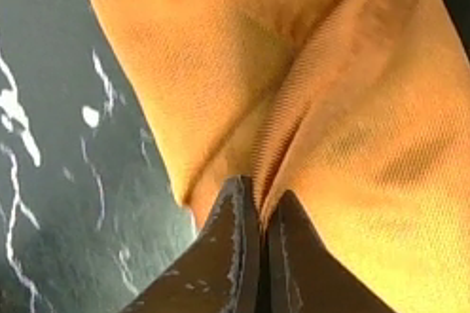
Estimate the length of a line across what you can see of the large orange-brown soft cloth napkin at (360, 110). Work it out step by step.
Actual size ~ 7.7 cm
Opposite edges: (173, 185), (469, 67)
Size in pixels = sqrt((469 - 173)**2 + (185 - 67)**2) = 319 px
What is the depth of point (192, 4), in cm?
15.3
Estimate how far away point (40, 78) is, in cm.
21.9
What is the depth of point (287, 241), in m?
0.109
